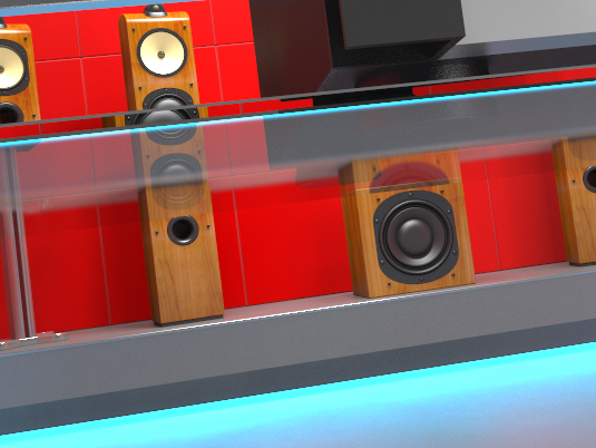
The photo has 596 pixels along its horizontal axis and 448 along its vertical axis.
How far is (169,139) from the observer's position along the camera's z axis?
30cm

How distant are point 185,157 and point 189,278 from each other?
287 cm

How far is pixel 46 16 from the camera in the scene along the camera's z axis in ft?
12.3

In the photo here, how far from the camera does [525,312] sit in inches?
120

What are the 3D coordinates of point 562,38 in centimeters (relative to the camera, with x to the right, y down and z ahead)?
(9, -6, 32)

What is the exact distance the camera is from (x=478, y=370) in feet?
9.87

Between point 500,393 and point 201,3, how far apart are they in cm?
200

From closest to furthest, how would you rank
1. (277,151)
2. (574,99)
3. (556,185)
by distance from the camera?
(574,99) < (277,151) < (556,185)

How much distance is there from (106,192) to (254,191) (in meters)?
0.14

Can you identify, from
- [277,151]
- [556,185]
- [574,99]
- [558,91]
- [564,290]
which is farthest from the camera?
[556,185]

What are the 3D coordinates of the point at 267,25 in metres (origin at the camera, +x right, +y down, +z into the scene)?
(-0.02, -0.11, 0.54)

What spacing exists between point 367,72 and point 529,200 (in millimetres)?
3650

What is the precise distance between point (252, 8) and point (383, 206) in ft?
8.49

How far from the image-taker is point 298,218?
3.80m

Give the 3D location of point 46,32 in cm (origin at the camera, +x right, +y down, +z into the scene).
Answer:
(-93, -71, 373)

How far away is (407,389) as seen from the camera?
9.32 feet

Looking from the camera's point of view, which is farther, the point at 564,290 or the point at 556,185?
the point at 556,185

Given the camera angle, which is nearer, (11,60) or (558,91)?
(558,91)

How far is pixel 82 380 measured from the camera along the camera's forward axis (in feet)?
9.60

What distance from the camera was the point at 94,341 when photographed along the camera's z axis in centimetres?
293

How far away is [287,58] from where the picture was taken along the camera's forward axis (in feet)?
1.52

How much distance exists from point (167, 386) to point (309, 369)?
443mm

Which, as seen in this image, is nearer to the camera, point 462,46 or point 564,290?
point 462,46
